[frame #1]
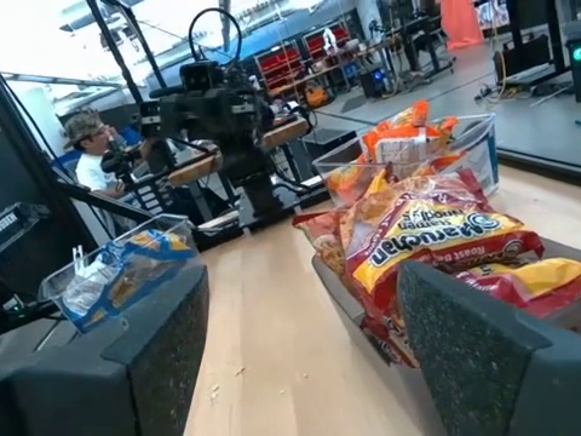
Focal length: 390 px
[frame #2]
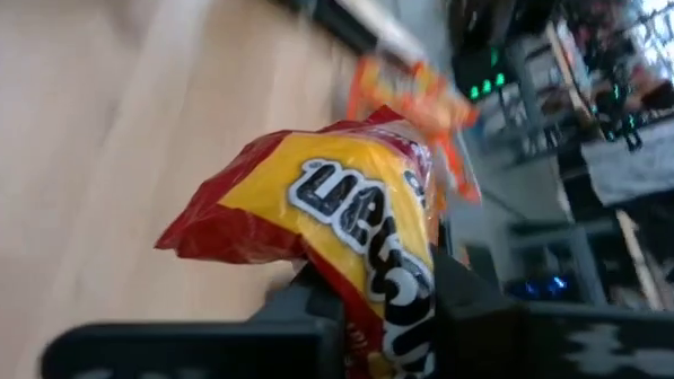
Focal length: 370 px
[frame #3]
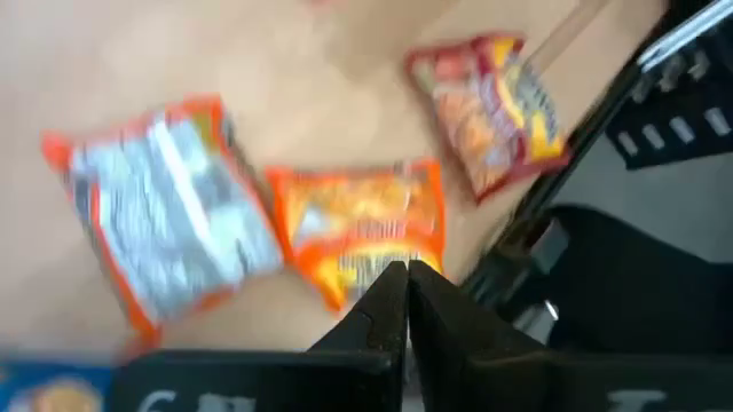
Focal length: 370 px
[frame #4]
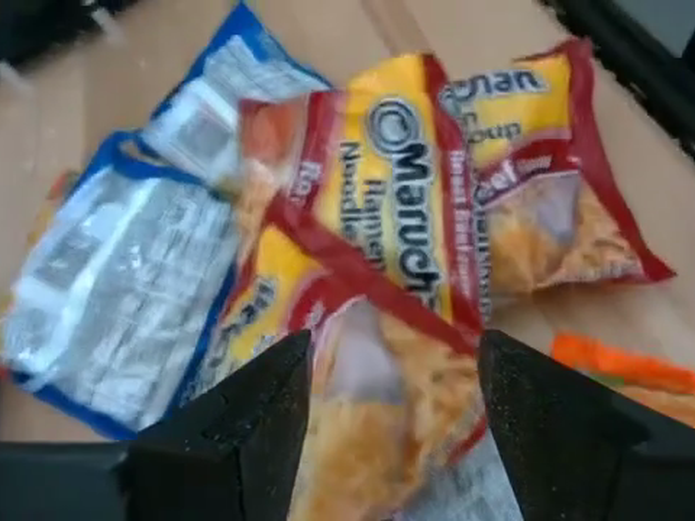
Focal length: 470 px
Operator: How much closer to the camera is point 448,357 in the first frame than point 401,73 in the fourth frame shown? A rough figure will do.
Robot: 85 millimetres
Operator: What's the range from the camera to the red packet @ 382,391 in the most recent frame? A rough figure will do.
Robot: Approx. 131 millimetres
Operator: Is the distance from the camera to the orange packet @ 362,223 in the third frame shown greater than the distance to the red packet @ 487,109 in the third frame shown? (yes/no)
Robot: No
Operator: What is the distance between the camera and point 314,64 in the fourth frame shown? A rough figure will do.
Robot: Approx. 324 millimetres
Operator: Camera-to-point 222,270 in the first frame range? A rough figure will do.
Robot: Approx. 653 millimetres
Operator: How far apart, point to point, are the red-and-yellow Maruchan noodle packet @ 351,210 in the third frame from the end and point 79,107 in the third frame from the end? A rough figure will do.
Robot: Approx. 291 millimetres
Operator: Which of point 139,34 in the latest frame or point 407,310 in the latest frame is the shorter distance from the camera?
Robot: Point 407,310 in the latest frame
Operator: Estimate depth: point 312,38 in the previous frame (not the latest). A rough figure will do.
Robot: Approx. 318 millimetres
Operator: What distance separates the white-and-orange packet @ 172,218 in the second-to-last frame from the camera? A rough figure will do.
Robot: Approx. 236 millimetres
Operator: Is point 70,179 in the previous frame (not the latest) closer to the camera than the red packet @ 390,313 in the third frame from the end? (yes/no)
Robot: No
